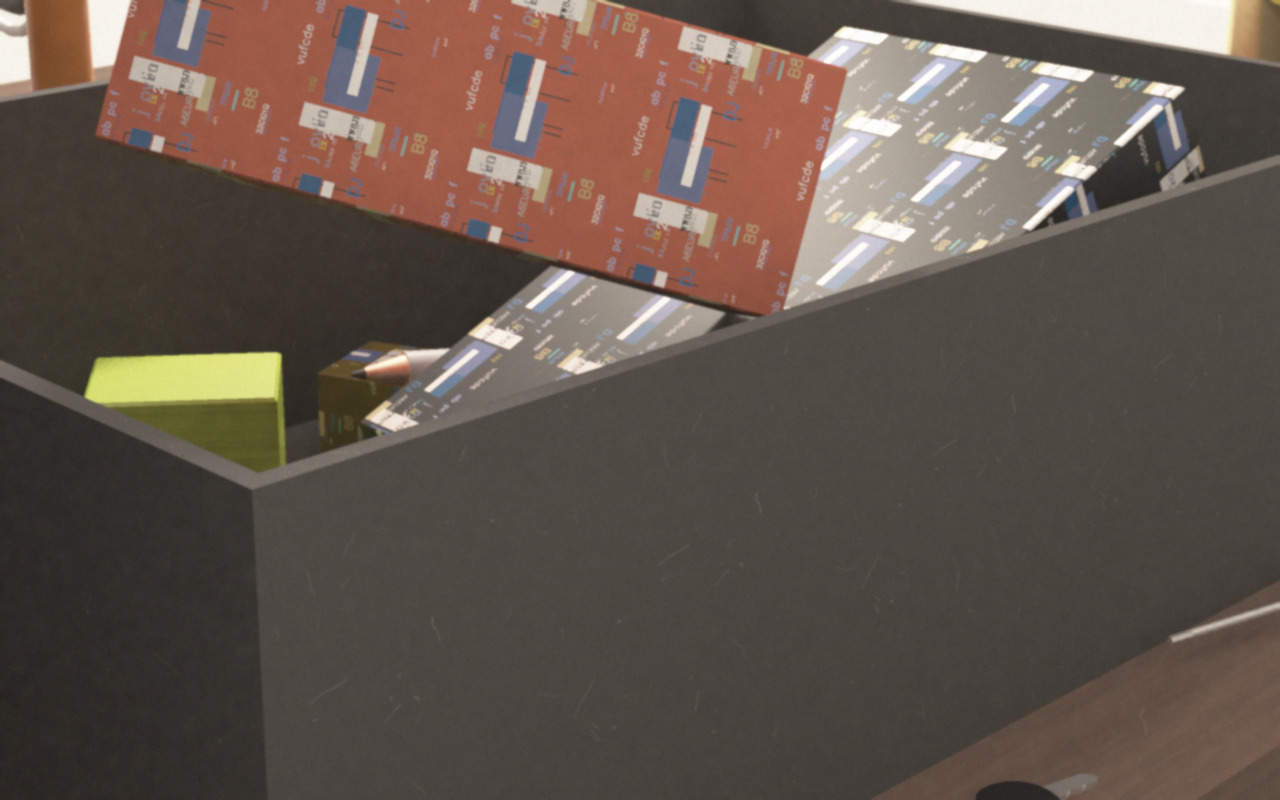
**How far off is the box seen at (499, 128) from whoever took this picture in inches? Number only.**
28.9

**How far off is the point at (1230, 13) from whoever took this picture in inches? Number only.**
52.0

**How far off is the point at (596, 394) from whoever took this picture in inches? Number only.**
24.6

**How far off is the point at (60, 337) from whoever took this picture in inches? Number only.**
38.2

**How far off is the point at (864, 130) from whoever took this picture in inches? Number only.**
38.3

